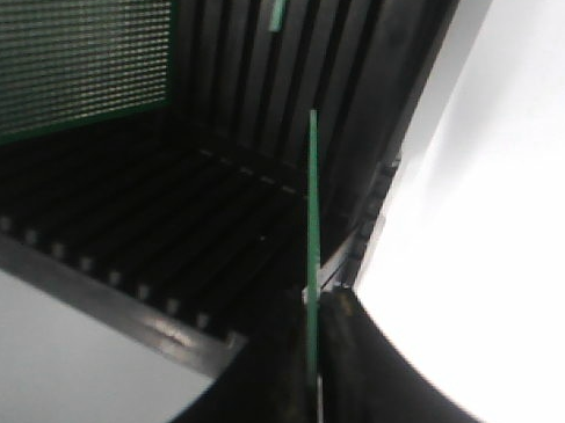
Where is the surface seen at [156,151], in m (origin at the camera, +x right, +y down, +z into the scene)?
(-0.043, -0.021, 0.198)

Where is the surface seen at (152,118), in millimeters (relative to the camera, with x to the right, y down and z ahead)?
(-46, -33, 206)

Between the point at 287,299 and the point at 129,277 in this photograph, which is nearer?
the point at 287,299

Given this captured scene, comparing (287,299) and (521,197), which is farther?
(521,197)

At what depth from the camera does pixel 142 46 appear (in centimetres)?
18.1

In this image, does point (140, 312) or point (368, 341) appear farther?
point (140, 312)

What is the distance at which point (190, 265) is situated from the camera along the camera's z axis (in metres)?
0.156

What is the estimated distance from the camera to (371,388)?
0.249 ft

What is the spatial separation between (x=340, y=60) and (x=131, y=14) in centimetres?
6.4

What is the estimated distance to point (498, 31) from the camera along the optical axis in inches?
6.77

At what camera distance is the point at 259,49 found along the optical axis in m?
0.193

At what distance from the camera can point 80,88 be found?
6.65 inches

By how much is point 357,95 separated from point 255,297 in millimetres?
73

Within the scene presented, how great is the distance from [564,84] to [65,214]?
15.1cm

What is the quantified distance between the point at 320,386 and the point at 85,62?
11.5cm

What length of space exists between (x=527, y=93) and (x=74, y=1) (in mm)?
135

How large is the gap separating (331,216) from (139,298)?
77mm

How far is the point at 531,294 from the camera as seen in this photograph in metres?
0.212

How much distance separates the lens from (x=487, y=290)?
0.218m

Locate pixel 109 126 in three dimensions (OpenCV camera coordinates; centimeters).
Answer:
(-5.9, -2.9, 20.1)

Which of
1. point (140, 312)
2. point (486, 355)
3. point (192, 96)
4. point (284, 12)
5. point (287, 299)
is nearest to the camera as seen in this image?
point (287, 299)

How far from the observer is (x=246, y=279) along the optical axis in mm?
155

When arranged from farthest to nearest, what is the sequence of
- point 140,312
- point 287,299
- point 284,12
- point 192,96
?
point 192,96, point 284,12, point 140,312, point 287,299
